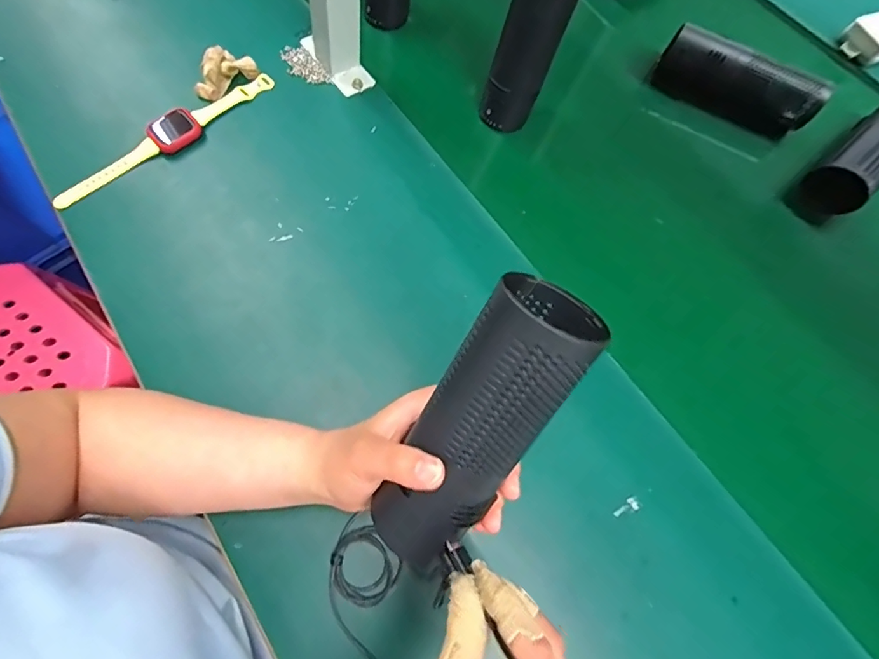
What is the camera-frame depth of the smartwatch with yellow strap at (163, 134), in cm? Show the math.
Opposite edges: (55, 209), (259, 74)
Real size across the line of sight ≈ 24.4 cm
Apparent size = √((259 − 55)² + (209 − 74)²) = 245 px
Focal length ≈ 480 px
Depth = focal length × real size ÷ apparent size = 480 × 24.4 ÷ 245 = 47.8 cm
